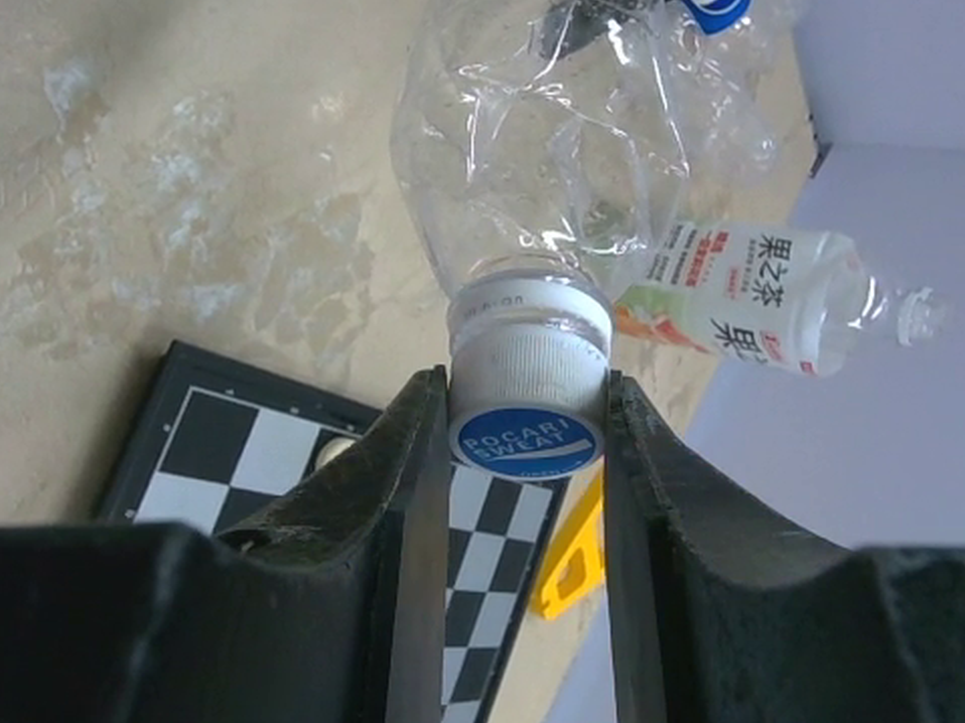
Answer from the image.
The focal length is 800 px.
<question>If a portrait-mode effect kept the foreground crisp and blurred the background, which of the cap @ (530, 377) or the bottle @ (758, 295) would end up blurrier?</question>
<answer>the bottle</answer>
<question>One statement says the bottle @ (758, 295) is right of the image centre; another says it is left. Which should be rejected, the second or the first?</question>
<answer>the second</answer>
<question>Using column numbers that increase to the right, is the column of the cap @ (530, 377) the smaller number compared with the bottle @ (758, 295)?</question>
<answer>yes</answer>
